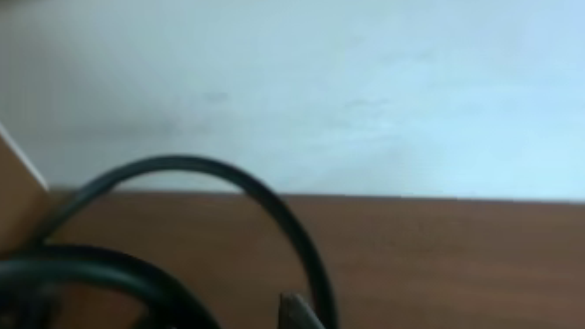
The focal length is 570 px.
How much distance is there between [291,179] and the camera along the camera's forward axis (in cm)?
78.5

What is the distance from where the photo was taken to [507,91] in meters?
0.571

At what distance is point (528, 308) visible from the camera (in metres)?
0.562

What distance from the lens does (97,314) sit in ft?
2.422

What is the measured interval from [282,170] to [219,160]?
0.325ft

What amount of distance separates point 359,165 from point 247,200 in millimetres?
193

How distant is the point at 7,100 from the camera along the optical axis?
92.0cm

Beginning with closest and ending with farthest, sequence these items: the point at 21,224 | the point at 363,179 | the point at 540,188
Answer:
the point at 540,188
the point at 363,179
the point at 21,224

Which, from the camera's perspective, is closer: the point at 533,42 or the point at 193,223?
the point at 533,42

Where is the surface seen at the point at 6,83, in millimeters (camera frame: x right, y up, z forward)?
(-475, 134, 888)

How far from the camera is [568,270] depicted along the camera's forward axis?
578mm

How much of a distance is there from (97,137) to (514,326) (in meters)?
0.647

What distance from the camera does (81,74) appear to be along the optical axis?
2.621 ft

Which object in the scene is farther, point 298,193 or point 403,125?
point 298,193

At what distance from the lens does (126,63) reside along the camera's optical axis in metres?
0.742

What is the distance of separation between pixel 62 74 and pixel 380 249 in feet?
1.708

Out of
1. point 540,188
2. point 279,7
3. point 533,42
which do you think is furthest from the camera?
point 540,188

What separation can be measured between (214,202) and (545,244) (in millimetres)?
444

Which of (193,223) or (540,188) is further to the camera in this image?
(193,223)

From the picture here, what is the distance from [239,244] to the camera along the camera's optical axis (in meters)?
0.763

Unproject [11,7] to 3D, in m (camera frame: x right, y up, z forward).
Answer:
(-0.398, 0.221, 0.751)

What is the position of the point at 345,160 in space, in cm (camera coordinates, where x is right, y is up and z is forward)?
(6.4, 0.7, 72.0)

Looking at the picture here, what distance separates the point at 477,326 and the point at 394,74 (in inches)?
10.11
